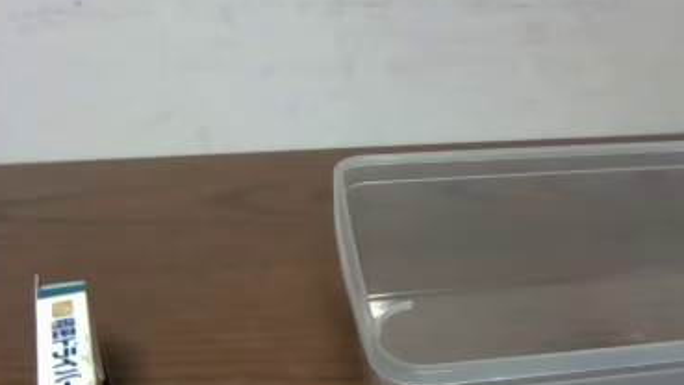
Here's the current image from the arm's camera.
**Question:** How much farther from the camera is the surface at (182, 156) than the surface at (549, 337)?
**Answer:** Roughly 24.5 centimetres.

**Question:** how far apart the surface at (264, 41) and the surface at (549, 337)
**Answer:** About 36.2 centimetres.

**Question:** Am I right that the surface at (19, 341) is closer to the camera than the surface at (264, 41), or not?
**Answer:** Yes.

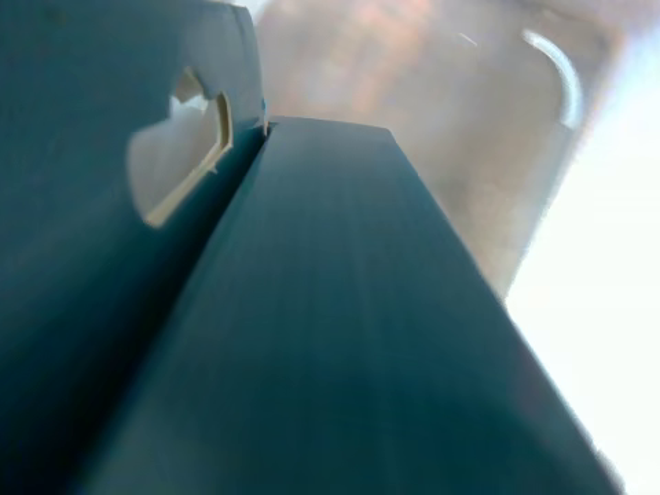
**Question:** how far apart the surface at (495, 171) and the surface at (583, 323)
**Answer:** About 7.0 centimetres.

